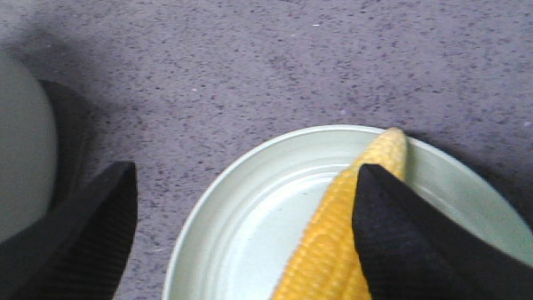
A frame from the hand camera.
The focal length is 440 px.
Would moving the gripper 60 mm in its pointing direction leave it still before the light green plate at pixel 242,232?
yes
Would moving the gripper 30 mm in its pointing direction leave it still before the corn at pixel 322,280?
yes
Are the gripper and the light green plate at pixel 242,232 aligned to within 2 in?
no
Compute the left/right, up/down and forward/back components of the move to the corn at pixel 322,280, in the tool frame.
The hand-frame displacement from the fingertips to the corn at pixel 322,280 is 3.4 cm to the right, 8.3 cm down and 5.4 cm forward.
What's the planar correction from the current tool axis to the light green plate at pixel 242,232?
Go 0.3 cm to the left and 10.8 cm down.
